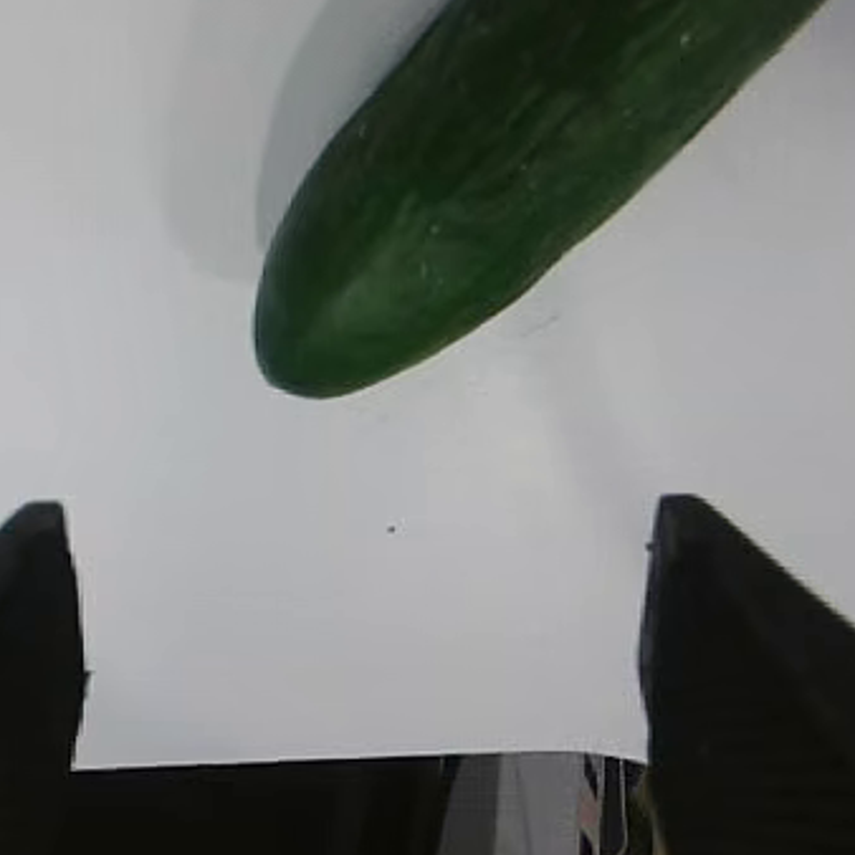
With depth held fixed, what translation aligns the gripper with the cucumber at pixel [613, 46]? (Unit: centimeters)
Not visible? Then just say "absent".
3 to the right / 4 up

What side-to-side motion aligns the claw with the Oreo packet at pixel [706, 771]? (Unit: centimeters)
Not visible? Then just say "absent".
absent

